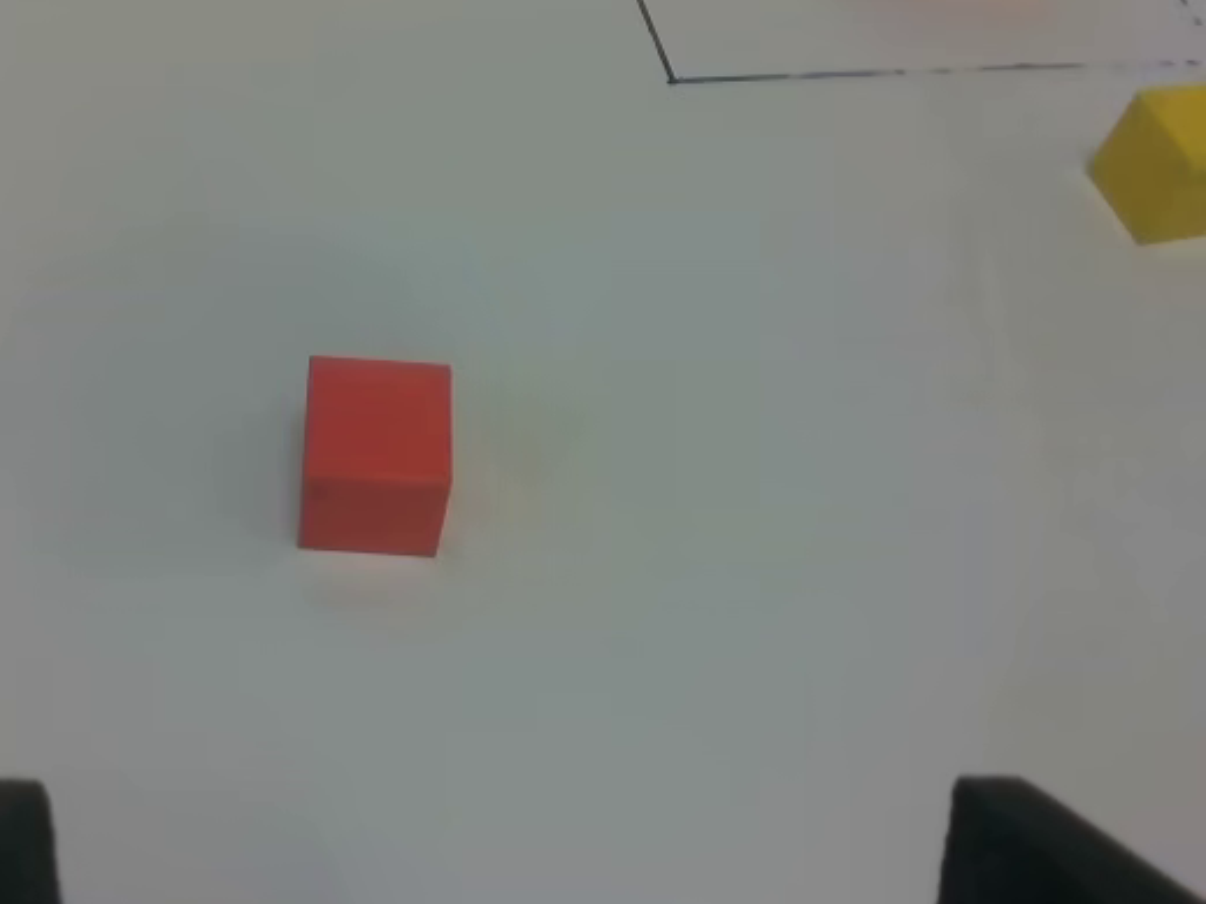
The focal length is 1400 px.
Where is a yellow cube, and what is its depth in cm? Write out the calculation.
Location: (1156, 163)
Endpoints: (1146, 89), (1146, 245)
Size in the image = 245 - 89 = 156 px
True size ~ 5.6 cm
Depth = focal length * true size / size in the image = 1400 * 5.6 / 156 = 50.3 cm
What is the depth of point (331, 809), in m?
0.359
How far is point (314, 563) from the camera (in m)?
0.398
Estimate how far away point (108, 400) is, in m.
0.420
